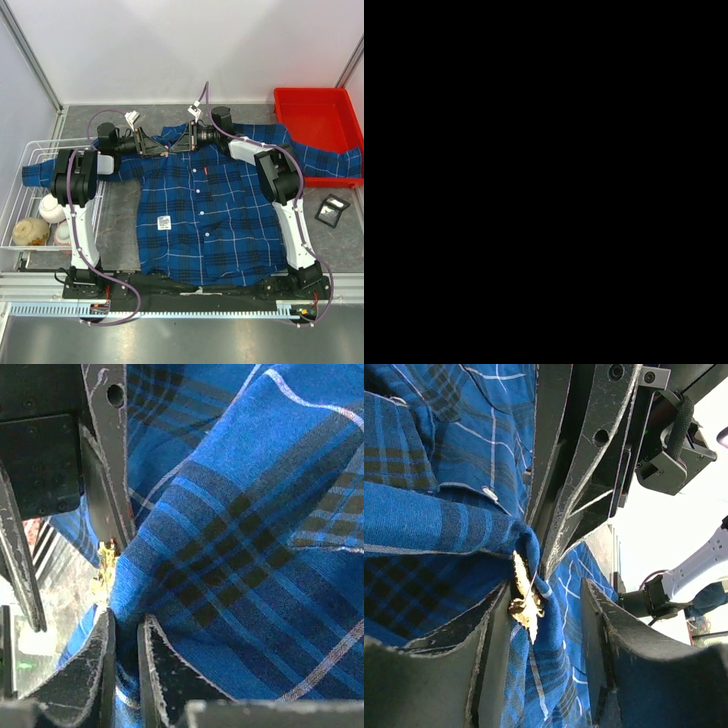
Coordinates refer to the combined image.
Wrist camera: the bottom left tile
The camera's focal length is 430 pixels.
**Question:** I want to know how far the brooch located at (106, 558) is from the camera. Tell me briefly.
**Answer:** Somewhere near 6.7 inches.

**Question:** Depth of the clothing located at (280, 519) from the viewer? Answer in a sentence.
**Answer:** Its depth is about 6.5 inches.

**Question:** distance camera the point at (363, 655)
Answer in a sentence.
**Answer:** It's 6.2 inches away.

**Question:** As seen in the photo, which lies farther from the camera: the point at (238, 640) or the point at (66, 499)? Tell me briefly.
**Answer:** The point at (66, 499), by depth.

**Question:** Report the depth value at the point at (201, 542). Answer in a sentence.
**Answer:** It's about 6.0 inches away.

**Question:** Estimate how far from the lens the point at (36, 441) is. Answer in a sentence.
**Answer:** That's 7.5 inches.

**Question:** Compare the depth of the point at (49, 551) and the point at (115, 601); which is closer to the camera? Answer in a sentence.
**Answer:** The point at (115, 601) sits closer.

